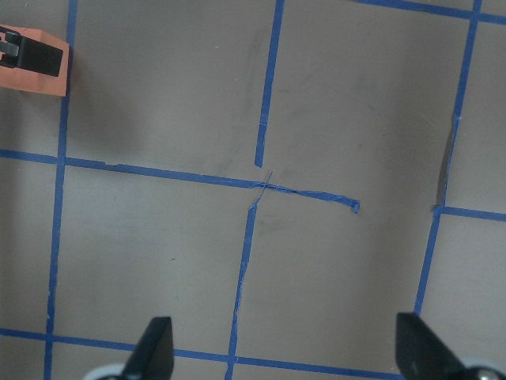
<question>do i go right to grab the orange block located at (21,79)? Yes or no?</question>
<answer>no</answer>
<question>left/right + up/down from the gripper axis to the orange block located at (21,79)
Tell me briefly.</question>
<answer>Move 259 millimetres left and 151 millimetres up.</answer>
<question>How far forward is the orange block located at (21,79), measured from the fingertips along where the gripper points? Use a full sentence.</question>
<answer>The approach depth from the fingertips to the orange block located at (21,79) is about 238 millimetres.</answer>
